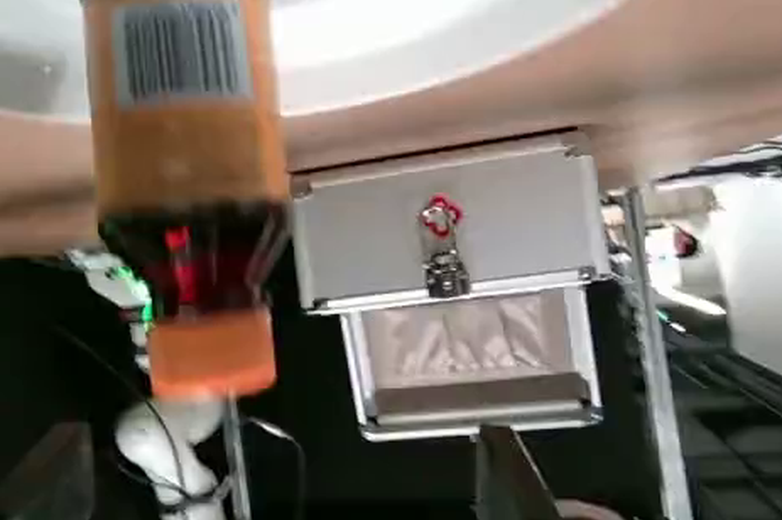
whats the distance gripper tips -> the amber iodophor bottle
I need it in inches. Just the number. 2.7
